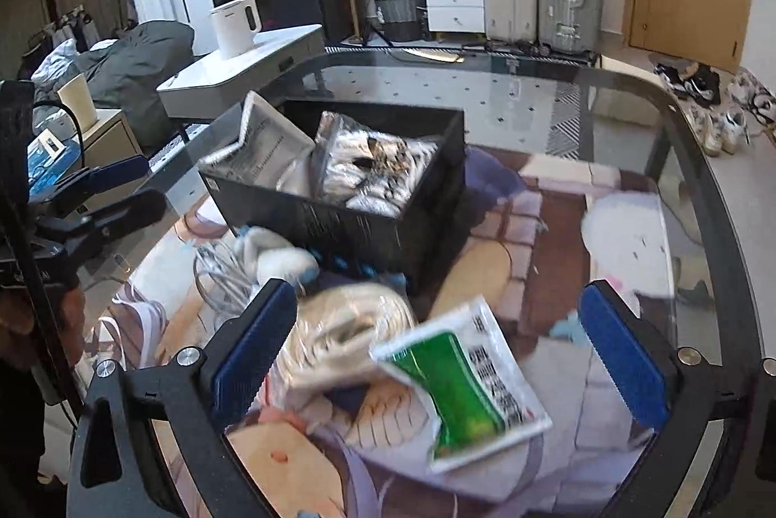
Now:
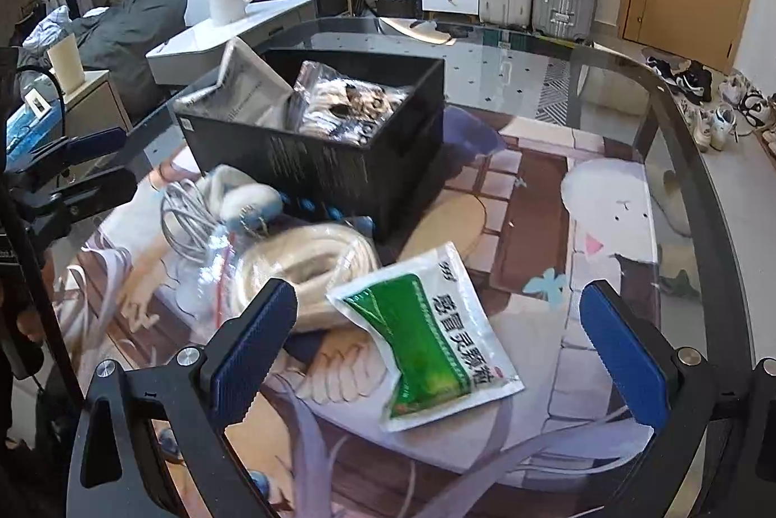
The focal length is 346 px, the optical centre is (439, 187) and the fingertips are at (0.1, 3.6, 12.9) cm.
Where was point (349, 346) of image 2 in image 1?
[391, 396]
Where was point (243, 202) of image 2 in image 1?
[280, 268]
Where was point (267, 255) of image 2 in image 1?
[308, 317]
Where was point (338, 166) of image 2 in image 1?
[370, 230]
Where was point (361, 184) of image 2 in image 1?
[393, 247]
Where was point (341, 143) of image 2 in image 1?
[372, 211]
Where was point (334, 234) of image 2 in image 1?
[371, 294]
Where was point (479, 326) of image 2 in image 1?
[511, 372]
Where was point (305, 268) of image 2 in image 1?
[346, 329]
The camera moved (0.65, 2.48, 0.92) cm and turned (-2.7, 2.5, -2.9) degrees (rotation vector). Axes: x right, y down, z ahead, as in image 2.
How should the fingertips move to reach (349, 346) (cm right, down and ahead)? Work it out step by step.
Match in image 1: (391, 396)
Lens distortion: too large to triangulate
Depth: about 16.1 cm
Right of the camera: about -4.7 cm
Down from the camera: about 8.2 cm
From the fingertips = (right, down, depth) - fingertips = (-4.7, 8.2, 16.1) - (0.1, 3.6, 12.9) = (-4.8, 4.6, 3.2) cm
Between the fingers? no
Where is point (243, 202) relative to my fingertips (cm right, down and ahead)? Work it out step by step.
Match in image 1: (280, 268)
Lens distortion: too large to triangulate
Depth: about 15.8 cm
Right of the camera: about -10.1 cm
Down from the camera: about 0.8 cm
From the fingertips = (right, down, depth) - fingertips = (-10.1, 0.8, 15.8) - (0.1, 3.6, 12.9) = (-10.2, -2.8, 2.9) cm
Between the fingers? no
